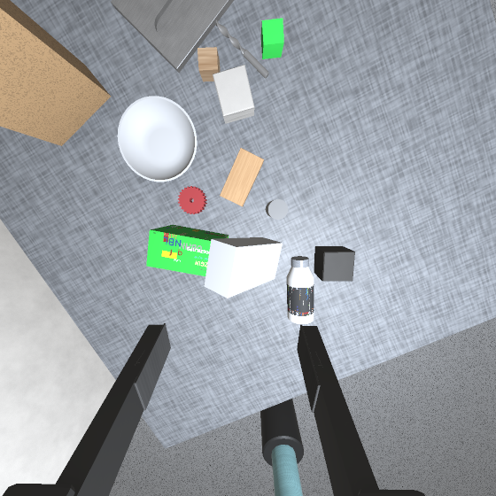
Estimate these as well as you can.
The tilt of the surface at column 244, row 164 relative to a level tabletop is 0°.
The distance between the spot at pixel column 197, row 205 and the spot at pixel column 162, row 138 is 12.1 centimeters.
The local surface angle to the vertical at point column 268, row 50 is 0°.
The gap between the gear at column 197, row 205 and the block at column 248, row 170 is 2.7 centimeters.
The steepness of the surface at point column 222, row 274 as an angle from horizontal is 34°.
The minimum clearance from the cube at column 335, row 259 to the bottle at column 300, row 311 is 0.7 centimeters.
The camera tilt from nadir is 11°.
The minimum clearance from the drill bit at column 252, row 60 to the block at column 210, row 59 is 2.8 centimeters.
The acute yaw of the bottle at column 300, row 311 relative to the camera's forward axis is 6°.
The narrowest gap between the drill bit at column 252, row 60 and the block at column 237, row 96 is 1.8 centimeters.
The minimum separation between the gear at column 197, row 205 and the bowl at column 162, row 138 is 2.0 centimeters.
